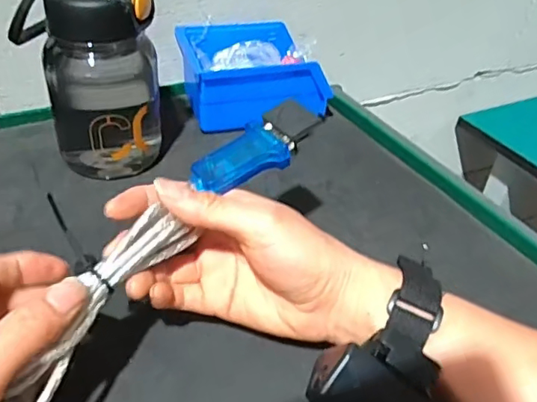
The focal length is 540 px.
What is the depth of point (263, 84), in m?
0.517
